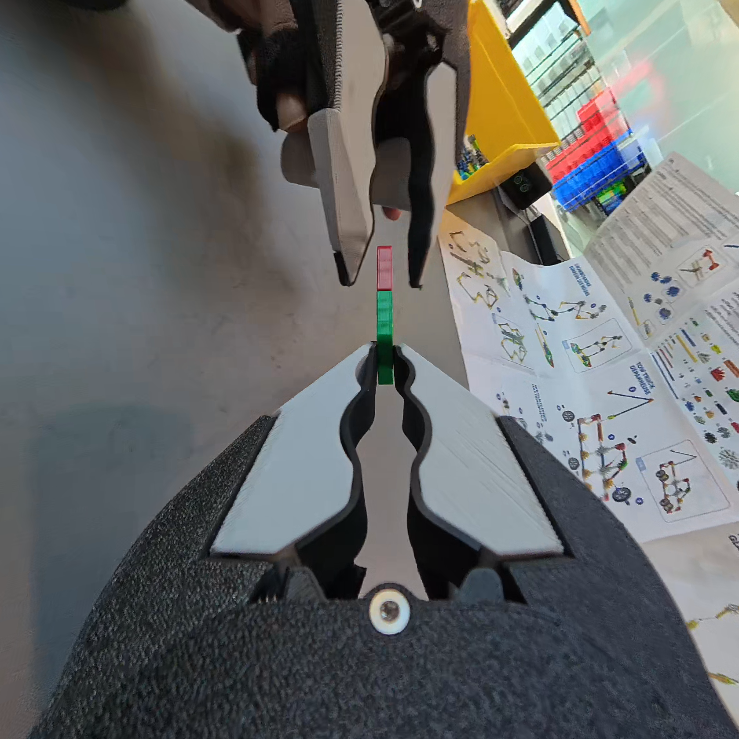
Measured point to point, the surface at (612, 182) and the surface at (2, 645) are 561.1 cm apart.
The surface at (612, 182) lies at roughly 420.8 cm from the camera.
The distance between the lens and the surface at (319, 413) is 9.8 cm.
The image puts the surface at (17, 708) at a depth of 9.9 cm.
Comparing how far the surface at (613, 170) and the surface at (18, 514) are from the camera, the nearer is the surface at (18, 514).
